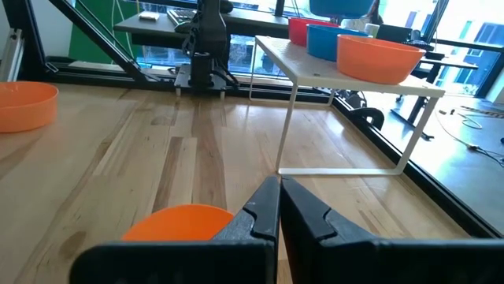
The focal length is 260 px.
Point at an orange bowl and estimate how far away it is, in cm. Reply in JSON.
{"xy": [375, 60], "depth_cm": 33.4}
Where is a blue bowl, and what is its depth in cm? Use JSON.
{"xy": [323, 35], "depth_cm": 43.0}
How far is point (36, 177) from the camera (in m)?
0.323
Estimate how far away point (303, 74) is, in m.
0.332
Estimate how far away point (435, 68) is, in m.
2.648
